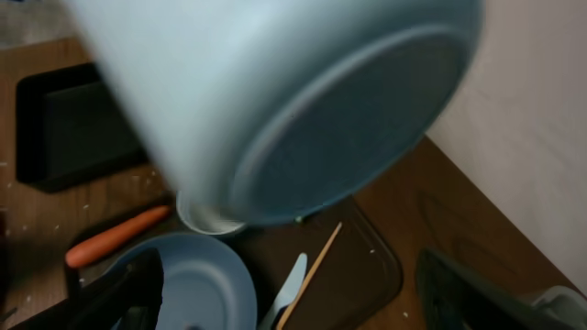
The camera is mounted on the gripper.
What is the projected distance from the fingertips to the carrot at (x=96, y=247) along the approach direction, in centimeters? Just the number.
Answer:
24.7
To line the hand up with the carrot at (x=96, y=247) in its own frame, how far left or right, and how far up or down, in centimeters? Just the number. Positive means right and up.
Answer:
(-26.8, -20.2)
